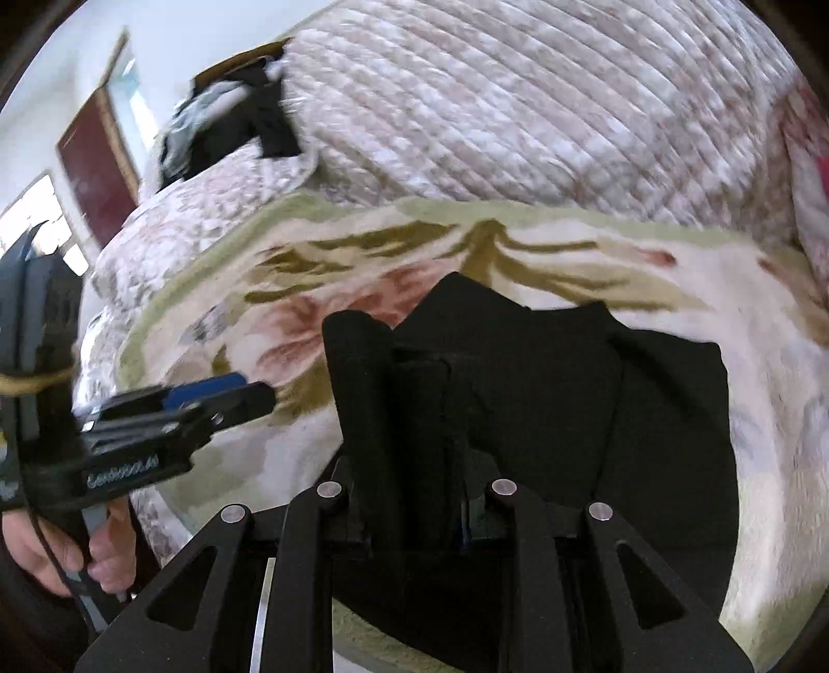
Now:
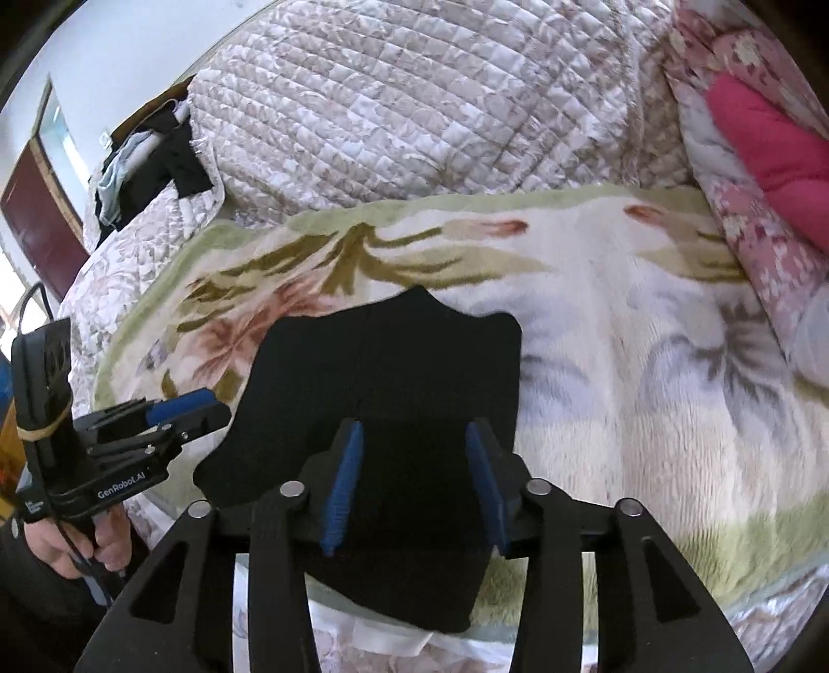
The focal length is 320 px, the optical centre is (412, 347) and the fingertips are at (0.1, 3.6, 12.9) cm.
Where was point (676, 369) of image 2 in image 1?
[823, 427]
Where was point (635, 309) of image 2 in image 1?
[789, 365]
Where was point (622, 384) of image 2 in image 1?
[783, 438]
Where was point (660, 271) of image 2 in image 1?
[796, 329]
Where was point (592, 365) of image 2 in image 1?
[761, 417]
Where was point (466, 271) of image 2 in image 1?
[638, 295]
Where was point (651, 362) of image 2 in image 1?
[806, 418]
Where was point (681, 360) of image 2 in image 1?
[825, 419]
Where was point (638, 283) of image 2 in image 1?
[788, 339]
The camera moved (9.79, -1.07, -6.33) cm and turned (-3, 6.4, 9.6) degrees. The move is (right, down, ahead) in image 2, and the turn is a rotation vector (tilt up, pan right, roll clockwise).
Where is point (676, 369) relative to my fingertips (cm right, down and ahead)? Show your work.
Match in image 1: (823, 427)
Lens distortion: too large to triangulate
Depth ≈ 15.1 cm
Right of the camera ≈ 16.8 cm
Down from the camera ≈ 1.4 cm
Offset = (right, down, depth) - fingertips = (16.8, 1.4, 15.1) - (0.1, 3.6, 12.9) = (16.7, -2.2, 2.2) cm
If I closed now, would that point be between the fingertips? no
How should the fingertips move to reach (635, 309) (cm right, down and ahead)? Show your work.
Match in image 1: (789, 365)
Lens distortion: too large to triangulate
Depth ≈ 19.8 cm
Right of the camera ≈ 17.0 cm
Down from the camera ≈ -2.9 cm
Offset = (right, down, depth) - fingertips = (17.0, -2.9, 19.8) - (0.1, 3.6, 12.9) = (16.9, -6.5, 6.9) cm
If I closed now, would that point be between the fingertips? no
